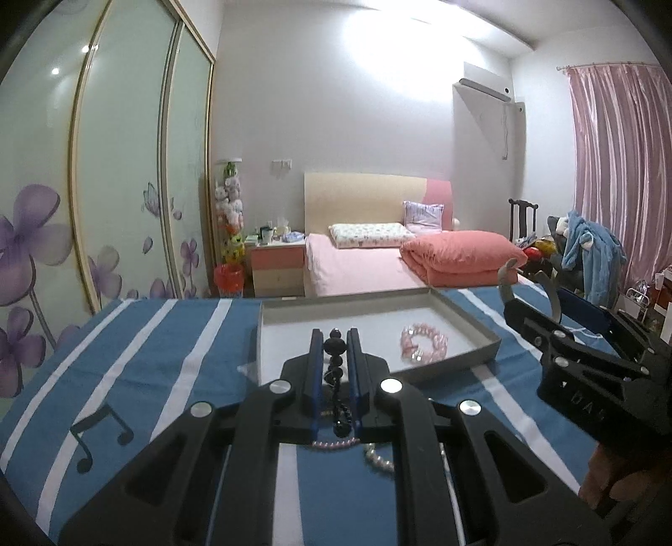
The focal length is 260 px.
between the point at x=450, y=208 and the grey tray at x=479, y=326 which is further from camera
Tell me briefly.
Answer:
I'd go with the point at x=450, y=208.
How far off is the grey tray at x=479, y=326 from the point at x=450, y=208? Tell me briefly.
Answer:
My estimate is 2.36 m.
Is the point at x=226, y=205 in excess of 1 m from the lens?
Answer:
Yes.
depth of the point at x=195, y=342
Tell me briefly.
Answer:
Maybe 0.35 m.
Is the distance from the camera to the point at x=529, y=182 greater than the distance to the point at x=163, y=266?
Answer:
Yes.
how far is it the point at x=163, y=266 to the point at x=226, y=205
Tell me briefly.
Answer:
About 0.83 m.
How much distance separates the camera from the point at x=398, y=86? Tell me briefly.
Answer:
It's roughly 2.00 m from the lens.
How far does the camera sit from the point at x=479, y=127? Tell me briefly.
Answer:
It's 2.24 m away.
